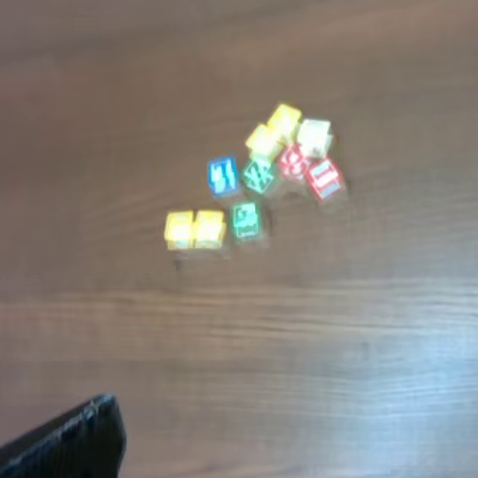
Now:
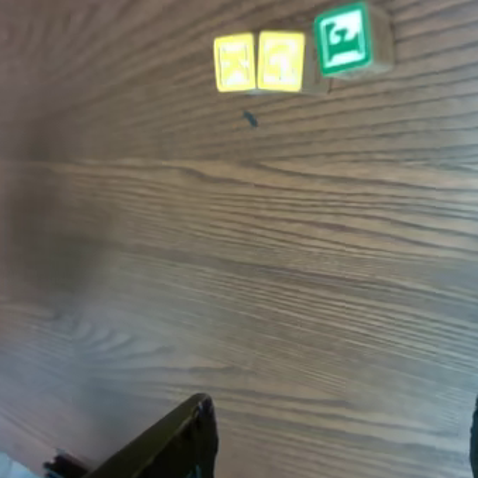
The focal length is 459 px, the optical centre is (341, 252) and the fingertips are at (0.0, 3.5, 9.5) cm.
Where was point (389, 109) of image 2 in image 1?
[265, 257]
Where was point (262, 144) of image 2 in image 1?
[183, 279]
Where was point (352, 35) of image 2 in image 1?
[250, 213]
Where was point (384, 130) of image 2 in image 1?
[261, 268]
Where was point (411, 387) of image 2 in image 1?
[267, 437]
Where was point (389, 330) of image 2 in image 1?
[252, 393]
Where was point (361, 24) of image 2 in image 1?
[255, 209]
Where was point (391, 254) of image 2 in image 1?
[259, 340]
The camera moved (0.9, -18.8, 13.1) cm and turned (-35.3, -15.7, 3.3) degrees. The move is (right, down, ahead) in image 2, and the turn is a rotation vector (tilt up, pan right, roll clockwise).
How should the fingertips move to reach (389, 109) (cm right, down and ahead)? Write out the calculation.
Same point in image 1: (265, 257)
Lens distortion: small
Without the rotation = (265, 257) rotated by (35.3, 15.7, -3.3) degrees = (384, -64)
Disparity in y = -64 − 109 = -173 px
Pixels from centre = -64 − 252 = -316 px
Depth = (focal length × move down − pixels from centre × move ahead) ÷ disparity = (459 × (-18.8) − (-316) × 13.1) ÷ (-173) = (-8629.2 − (-4139.6)) ÷ (-173) = -4489.6 ÷ (-173) = 26.0 cm
Right of the camera = (x − centre x) × depth ÷ focal length = (389 − 341) × 26.0 ÷ 459 = 2.7 cm
Down from the camera = (y − centre y) × depth ÷ focal length = (109 − 252) × 26.0 ÷ 459 = -8.1 cm
From the fingertips = (right, down, depth) − fingertips = (2.7, -8.1, 26.0) − (0.0, 3.5, 9.5) = (2.7, -11.6, 16.5) cm
Between the fingers? no
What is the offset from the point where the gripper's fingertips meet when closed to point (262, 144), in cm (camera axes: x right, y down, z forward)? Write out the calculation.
Same point in image 1: (183, 279)
Lens distortion: small
Without the rotation = (183, 279) rotated by (35.3, 15.7, -3.3) degrees = (297, -21)
Disparity in y = -21 − 144 = -165 px
Pixels from centre = -21 − 252 = -273 px
Depth = (focal length × move down − pixels from centre × move ahead) ÷ disparity = (459 × (-18.8) − (-273) × 13.1) ÷ (-165) = (-8629.2 − (-3576.3)) ÷ (-165) = -5052.9 ÷ (-165) = 30.6 cm
Right of the camera = (x − centre x) × depth ÷ focal length = (262 − 341) × 30.6 ÷ 459 = -5.3 cm
Down from the camera = (y − centre y) × depth ÷ focal length = (144 − 252) × 30.6 ÷ 459 = -7.2 cm
From the fingertips = (right, down, depth) − fingertips = (-5.3, -7.2, 30.6) − (0.0, 3.5, 9.5) = (-5.3, -10.7, 21.1) cm
Between the fingers? no
